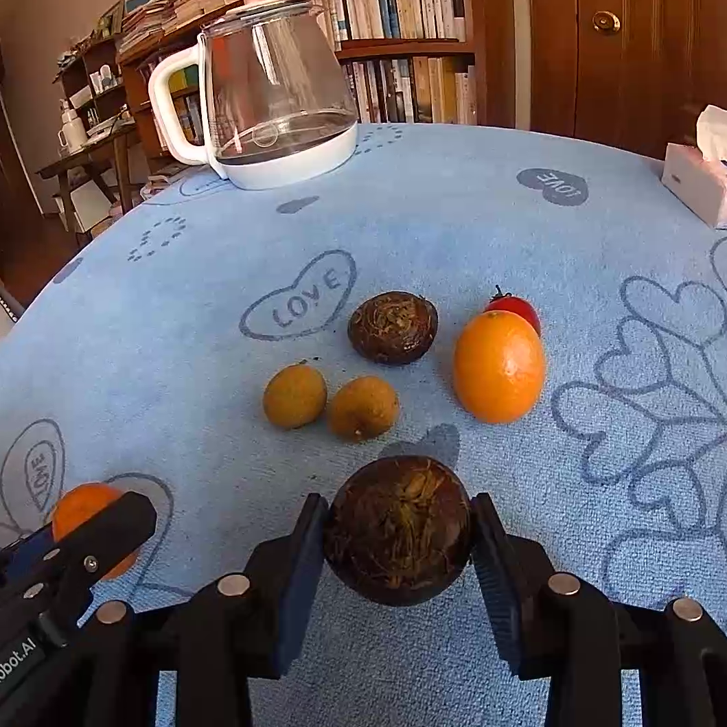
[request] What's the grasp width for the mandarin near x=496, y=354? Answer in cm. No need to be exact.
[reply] 4 cm
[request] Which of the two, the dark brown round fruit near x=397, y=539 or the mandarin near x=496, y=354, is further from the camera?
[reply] the mandarin
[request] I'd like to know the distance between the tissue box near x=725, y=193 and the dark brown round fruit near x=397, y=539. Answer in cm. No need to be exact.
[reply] 36 cm
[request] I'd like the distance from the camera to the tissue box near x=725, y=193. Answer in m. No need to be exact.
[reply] 0.23 m
